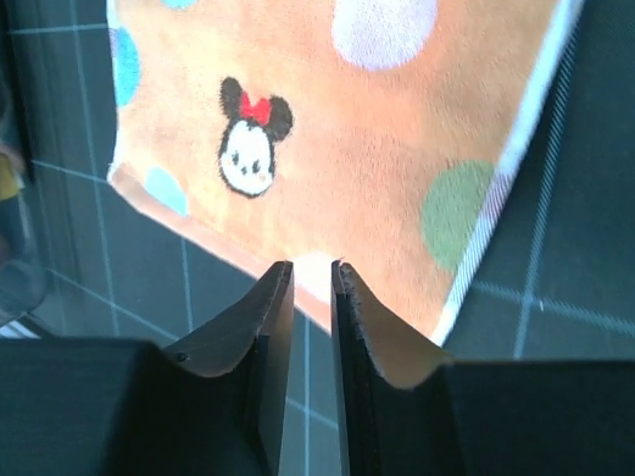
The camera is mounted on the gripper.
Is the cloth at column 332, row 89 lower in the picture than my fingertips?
No.
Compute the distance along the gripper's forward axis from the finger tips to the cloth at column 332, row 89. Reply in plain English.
The forward distance from the fingertips along the approach axis to the cloth at column 332, row 89 is 9.1 cm.
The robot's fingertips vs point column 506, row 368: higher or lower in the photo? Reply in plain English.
The robot's fingertips are higher in the photo.
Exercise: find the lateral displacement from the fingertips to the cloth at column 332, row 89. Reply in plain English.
The left/right displacement of the cloth at column 332, row 89 relative to the tool tip is 0.8 cm to the right.
